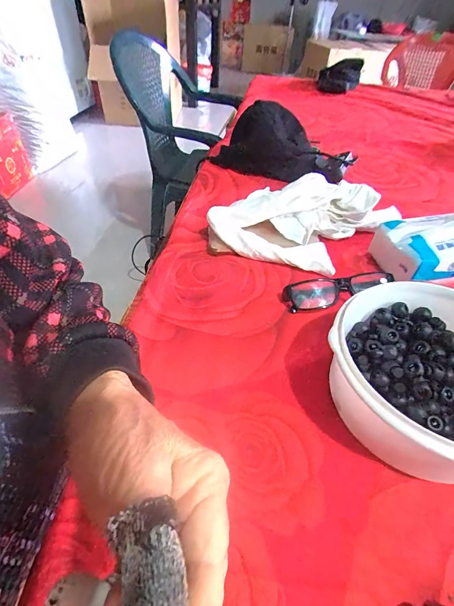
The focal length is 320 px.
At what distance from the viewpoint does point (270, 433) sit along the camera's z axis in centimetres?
27.3

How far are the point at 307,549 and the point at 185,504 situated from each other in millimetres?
127

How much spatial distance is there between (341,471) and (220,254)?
0.303m

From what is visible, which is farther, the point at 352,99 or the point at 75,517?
the point at 352,99

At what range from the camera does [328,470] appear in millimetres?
253

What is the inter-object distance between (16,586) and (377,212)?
1.915ft

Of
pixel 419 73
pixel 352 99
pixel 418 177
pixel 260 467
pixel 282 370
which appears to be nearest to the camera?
pixel 260 467

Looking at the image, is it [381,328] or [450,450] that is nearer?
[450,450]

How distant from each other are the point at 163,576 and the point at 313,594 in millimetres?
141

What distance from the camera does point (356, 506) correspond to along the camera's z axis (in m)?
0.235

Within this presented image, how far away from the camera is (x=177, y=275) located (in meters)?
0.412

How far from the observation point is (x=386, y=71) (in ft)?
6.324

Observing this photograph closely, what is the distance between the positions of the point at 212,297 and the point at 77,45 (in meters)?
2.611

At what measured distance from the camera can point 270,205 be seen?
1.533 ft

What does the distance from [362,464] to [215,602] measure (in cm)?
17.6

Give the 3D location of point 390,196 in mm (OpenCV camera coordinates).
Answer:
(324, -209, 627)

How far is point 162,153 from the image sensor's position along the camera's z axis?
1028 mm

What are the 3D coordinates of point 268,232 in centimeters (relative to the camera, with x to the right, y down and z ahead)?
(6.3, -10.5, 47.3)

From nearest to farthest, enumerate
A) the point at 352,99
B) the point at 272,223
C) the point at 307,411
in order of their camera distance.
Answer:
the point at 307,411 < the point at 272,223 < the point at 352,99

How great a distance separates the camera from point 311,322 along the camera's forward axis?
362 mm

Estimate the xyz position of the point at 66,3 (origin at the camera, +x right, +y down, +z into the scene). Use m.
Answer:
(-1.019, -1.895, 2.011)

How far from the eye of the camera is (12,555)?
17.3cm

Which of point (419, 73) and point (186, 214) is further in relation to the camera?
point (419, 73)
